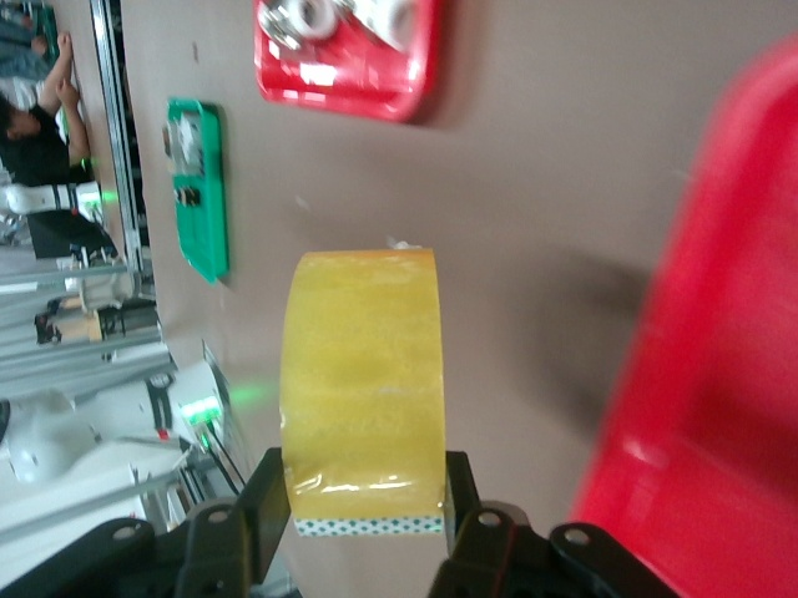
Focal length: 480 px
From the look of it, the plain red tray at <355, 75> is 46.6 cm from the camera.
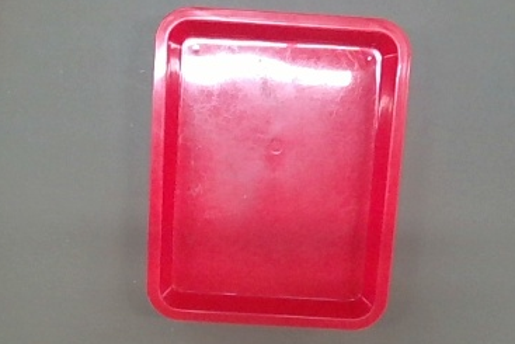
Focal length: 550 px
From the look of it, the plain red tray at <278, 108> is 59.5 cm from the camera.
